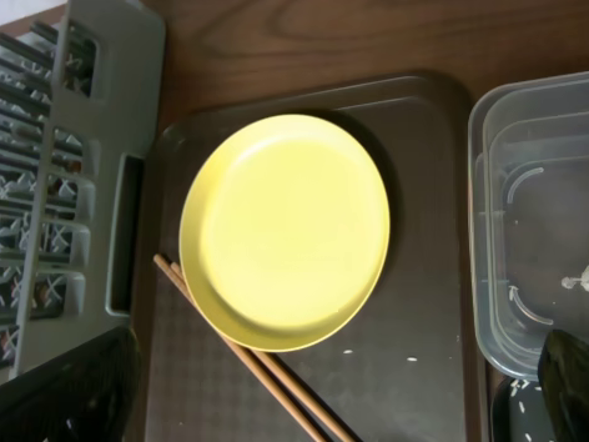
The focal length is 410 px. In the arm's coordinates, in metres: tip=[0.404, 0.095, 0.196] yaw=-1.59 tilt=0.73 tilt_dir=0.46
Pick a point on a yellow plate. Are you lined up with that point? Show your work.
Yellow plate: at (286, 221)
Going straight down, the gripper lands at: (446, 322)
Offset right in the picture ~ -0.124 m
Offset up in the picture ~ 0.077 m
Picture right, in the arm's axes = (cos(yaw), sin(yaw)) = (cos(-1.59), sin(-1.59)) = (-0.019, -1.000)
Picture up, in the arm's axes = (-sin(yaw), cos(yaw)) = (1.000, -0.019)
Move = offset right * picture right + offset up * picture up = -0.124 * (-0.019, -1.000) + 0.077 * (1.000, -0.019) = (0.079, 0.123) m
Target = tip + move = (0.404, 0.095) + (0.079, 0.123) = (0.483, 0.218) m
Length of the move = sqrt(0.079**2 + 0.123**2) = 0.146 m
Lined up (within 0.02 m)? 0.146 >= 0.02, so no
